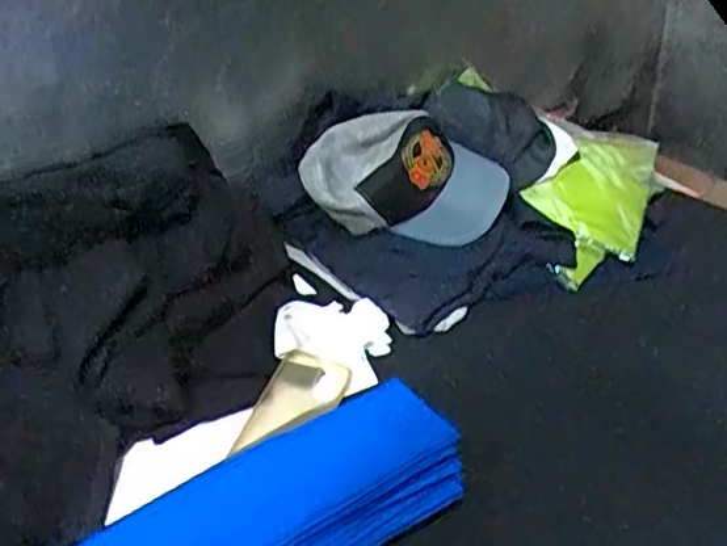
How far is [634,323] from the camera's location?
35.53 inches

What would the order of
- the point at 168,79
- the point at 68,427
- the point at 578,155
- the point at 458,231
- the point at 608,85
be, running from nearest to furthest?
the point at 168,79, the point at 68,427, the point at 458,231, the point at 578,155, the point at 608,85

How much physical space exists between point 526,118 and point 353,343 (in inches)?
16.61

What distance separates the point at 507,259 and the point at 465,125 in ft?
0.662

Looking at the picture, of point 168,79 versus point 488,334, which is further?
point 488,334

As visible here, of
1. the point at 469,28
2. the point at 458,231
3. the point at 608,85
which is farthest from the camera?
the point at 608,85

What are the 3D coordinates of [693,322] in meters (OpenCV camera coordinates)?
(0.385, 0.057, 0.895)

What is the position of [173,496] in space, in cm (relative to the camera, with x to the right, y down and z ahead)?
(-16.4, 19.4, 66.5)

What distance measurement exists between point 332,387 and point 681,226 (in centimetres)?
49.1

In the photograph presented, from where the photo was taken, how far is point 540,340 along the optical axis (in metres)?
0.887

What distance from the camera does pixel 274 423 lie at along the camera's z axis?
2.603 ft

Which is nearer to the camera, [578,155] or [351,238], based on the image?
[351,238]

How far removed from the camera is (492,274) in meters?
0.909

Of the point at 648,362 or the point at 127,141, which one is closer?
the point at 127,141

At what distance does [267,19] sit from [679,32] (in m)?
0.866

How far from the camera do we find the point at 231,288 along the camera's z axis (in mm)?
849

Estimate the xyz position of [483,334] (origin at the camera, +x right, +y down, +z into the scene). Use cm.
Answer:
(13.9, 7.1, 88.8)

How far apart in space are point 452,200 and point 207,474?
0.430 m

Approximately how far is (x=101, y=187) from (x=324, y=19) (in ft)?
1.167

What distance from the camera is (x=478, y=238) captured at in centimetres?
91.9

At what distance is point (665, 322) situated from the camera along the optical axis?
2.956ft

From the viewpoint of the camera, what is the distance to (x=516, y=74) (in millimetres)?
1211

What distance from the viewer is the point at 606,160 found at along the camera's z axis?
1033 millimetres
